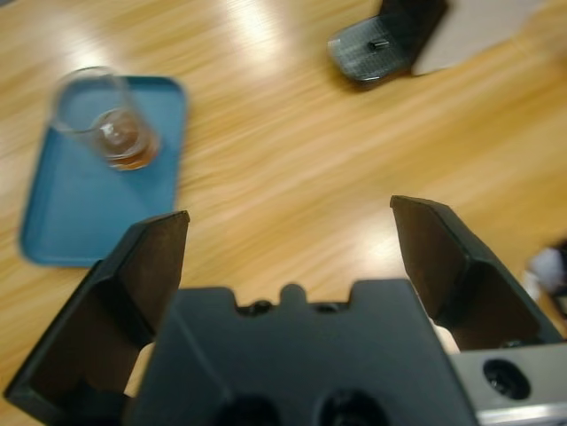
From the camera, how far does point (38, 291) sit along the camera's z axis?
290 mm

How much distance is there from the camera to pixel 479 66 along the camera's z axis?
0.364 m

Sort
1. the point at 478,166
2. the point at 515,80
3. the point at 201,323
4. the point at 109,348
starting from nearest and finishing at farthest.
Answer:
the point at 201,323, the point at 109,348, the point at 478,166, the point at 515,80

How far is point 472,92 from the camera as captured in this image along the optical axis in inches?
13.99

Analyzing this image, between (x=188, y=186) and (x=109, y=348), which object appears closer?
(x=109, y=348)

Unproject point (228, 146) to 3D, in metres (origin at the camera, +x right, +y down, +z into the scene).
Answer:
(-0.078, -0.105, 0.333)

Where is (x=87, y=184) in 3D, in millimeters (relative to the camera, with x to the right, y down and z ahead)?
(-245, -56, 317)

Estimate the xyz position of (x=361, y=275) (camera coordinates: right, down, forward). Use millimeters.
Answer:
(83, 52, 304)

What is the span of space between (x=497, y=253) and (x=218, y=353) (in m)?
0.371

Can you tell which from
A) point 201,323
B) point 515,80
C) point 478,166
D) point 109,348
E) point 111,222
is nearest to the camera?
point 201,323

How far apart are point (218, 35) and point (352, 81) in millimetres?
199

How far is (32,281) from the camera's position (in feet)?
0.957

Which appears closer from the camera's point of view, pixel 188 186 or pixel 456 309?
pixel 456 309

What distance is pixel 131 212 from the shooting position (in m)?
0.310

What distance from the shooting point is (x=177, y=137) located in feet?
1.091

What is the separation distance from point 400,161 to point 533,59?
27.4 cm

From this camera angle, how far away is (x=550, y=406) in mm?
42

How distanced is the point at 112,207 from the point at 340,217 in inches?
10.73

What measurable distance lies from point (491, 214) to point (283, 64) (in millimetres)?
331

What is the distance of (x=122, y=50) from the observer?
0.361 meters

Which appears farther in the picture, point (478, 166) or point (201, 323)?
point (478, 166)

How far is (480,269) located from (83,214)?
0.379 meters

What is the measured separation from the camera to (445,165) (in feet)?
1.094
